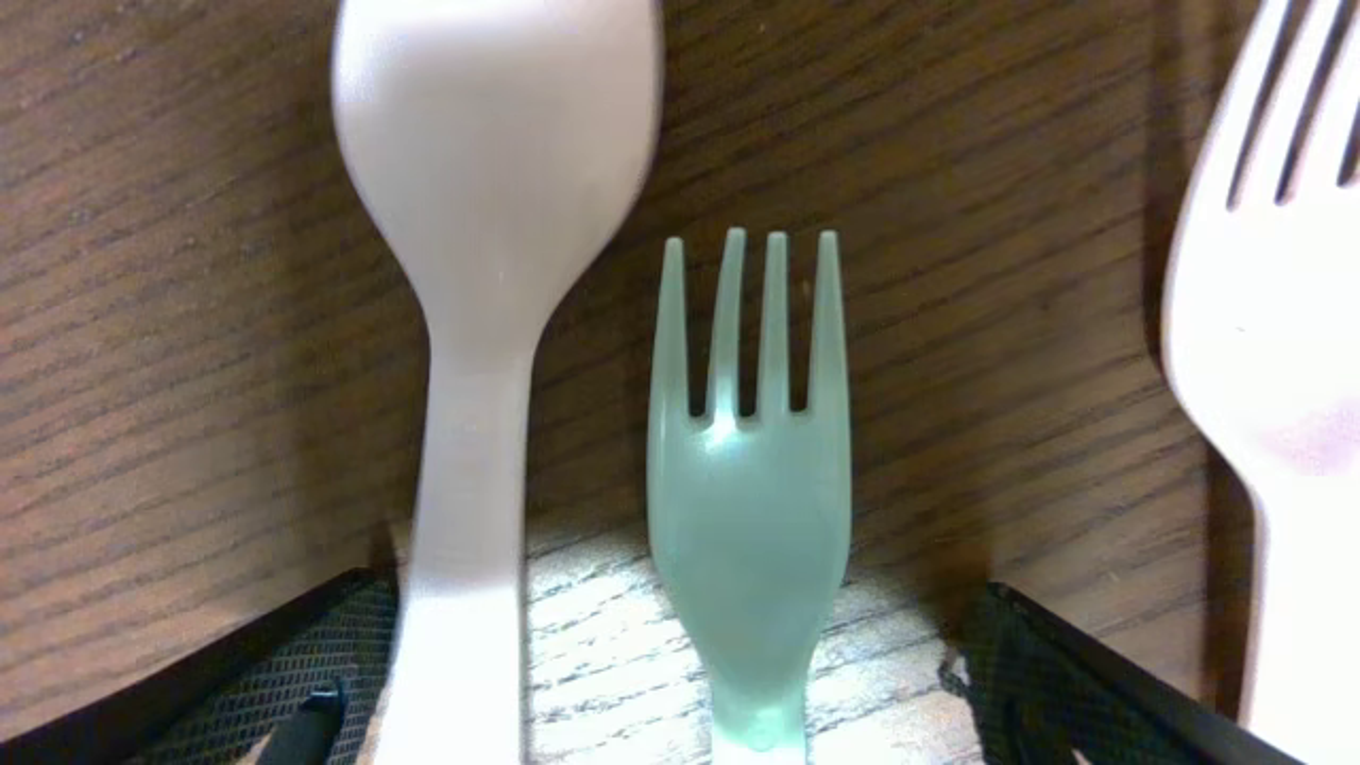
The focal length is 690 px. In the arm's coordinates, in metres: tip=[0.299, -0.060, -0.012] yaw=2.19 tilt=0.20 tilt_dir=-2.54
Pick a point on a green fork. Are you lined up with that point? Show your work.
Green fork: pixel (744, 489)
Spot straight below the gripper: (672, 623)
Gap right in the image ~ 0.009 m
Gap up in the image ~ 0.023 m
Image right, in the arm's axes = (cos(yaw), sin(yaw)) = (cos(2.19), sin(2.19)) = (-0.580, 0.814)
Image up, in the arm's axes = (-sin(yaw), cos(yaw)) = (-0.814, -0.580)
Move = gap right * image right + gap up * image up = 0.009 * (-0.580, 0.814) + 0.023 * (-0.814, -0.580) = (-0.024, -0.006) m
Goal = tip + move = (0.299, -0.060) + (-0.024, -0.006) = (0.275, -0.066) m
Length of the move = sqrt((-0.024)**2 + (-0.006)**2) = 0.025 m
Lined up (within 0.02 m)? 0.025 >= 0.02, so no
